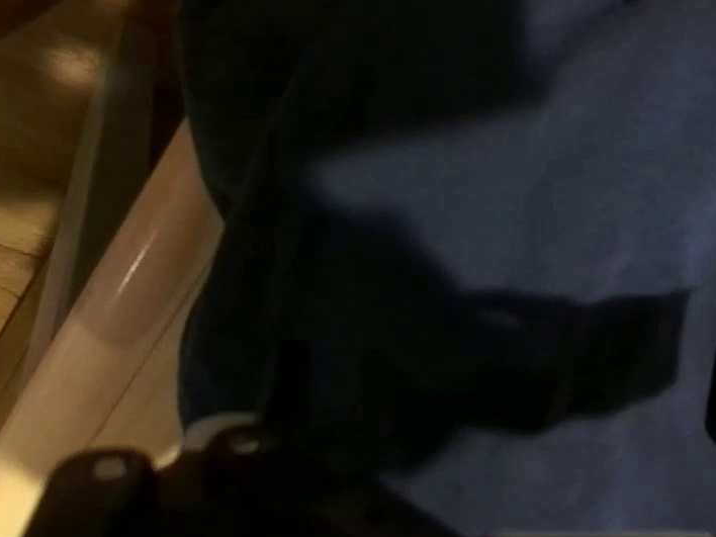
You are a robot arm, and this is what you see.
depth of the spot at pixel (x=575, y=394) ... 184 millimetres
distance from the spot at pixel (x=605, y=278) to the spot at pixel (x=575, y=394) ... 31 millimetres
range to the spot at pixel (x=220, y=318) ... 195 millimetres
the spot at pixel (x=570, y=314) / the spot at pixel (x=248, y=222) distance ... 83 millimetres
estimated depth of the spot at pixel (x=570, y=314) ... 178 millimetres
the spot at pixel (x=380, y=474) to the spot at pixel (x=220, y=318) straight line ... 59 millimetres
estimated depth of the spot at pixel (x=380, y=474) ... 192 millimetres
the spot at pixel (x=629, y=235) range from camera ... 172 millimetres
